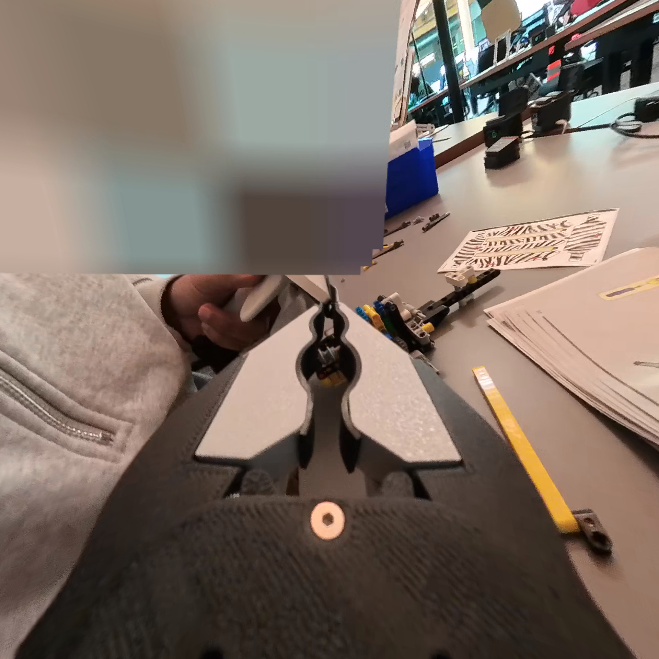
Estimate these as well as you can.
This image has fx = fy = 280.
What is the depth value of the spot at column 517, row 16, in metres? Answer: 1.882 metres
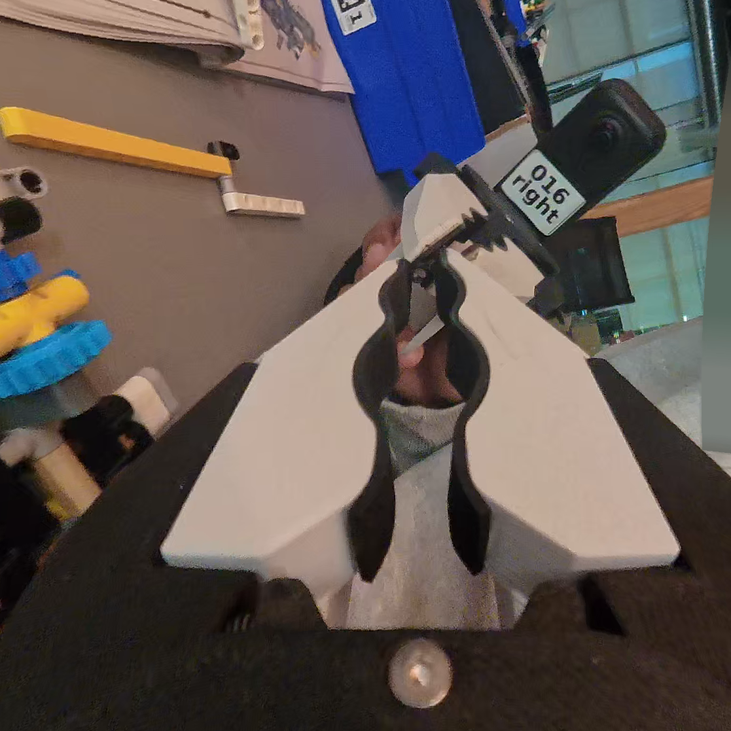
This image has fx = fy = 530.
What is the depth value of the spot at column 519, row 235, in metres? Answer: 0.239 metres
